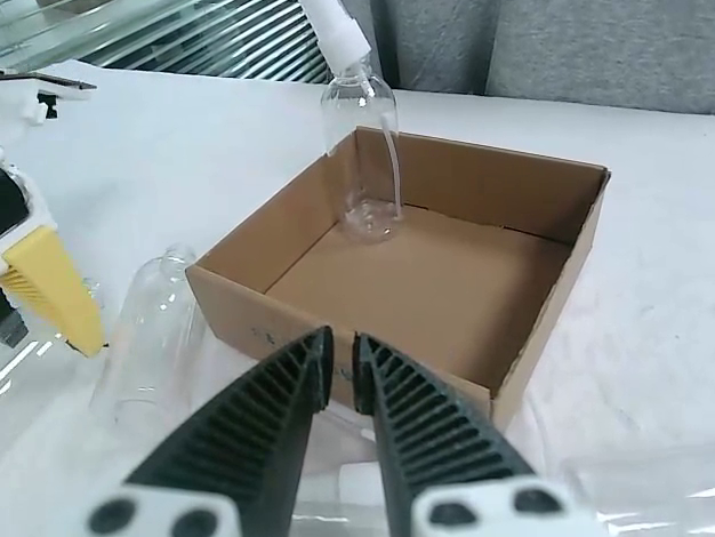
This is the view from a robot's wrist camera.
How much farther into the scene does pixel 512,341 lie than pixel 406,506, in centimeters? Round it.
I'd say 18 cm.
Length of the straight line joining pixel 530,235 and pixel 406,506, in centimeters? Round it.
Roughly 26 cm in a straight line.
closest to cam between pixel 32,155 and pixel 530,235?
Pixel 530,235.
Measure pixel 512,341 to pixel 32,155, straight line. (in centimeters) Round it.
Around 46 cm, point to point.
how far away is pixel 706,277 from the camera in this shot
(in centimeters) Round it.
I'd estimate 27 cm.
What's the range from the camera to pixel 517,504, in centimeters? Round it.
It's roughly 8 cm from the lens.
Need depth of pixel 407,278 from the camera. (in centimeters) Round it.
Its depth is about 30 cm.
